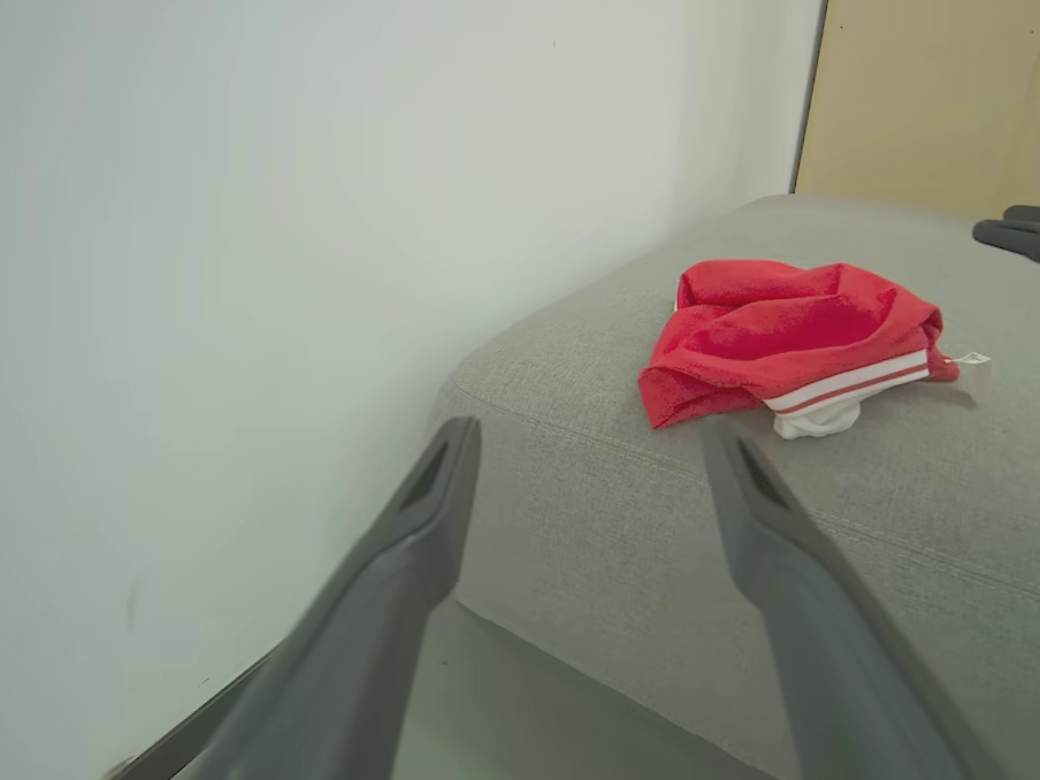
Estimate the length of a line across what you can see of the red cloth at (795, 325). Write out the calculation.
True size ~ 17.8 cm
Endpoints: (654, 349), (929, 303)
Size in pixels = sqrt((929 - 654)**2 + (349 - 303)**2) = 279 px
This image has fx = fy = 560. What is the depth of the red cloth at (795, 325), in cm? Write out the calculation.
Depth = focal length * true size / size in pixels = 560 * 17.8 / 279 = 35.7 cm
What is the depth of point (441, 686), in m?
0.54
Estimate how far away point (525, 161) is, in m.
0.64
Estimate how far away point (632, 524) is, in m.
0.37
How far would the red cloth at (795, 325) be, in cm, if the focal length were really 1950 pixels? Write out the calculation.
Depth = focal length * true size / size in pixels = 1950 * 17.8 / 279 = 124.4 cm
